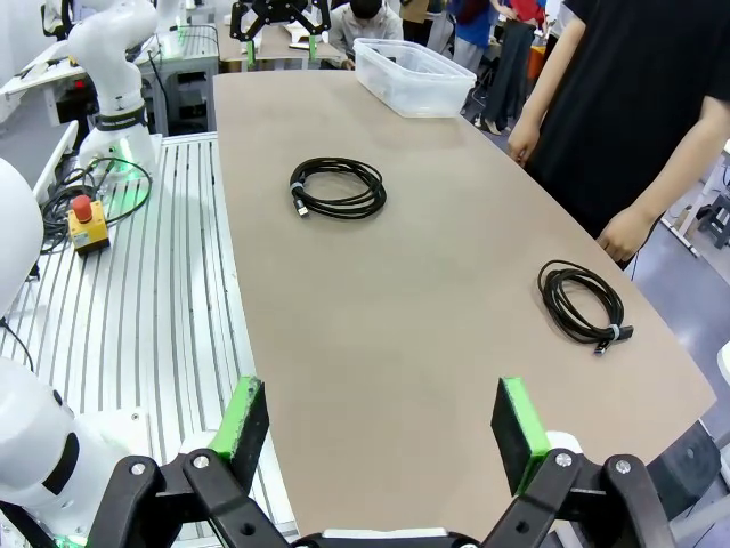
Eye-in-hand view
In camera coordinates, pixel (670, 378) has a depth of 45.8cm.
In this image, the depth of pixel (193, 120) is roughly 227.8cm.
Between pixel (327, 520) and pixel (684, 524), the distance is 90.9cm.
The depth of pixel (210, 492) is 7.7cm.
Pixel (327, 520) lies at roughly 30.3cm from the camera.
The camera is separated from pixel (89, 364) by 51.0cm.
Pixel (684, 524) appears at a camera distance of 62.4cm.
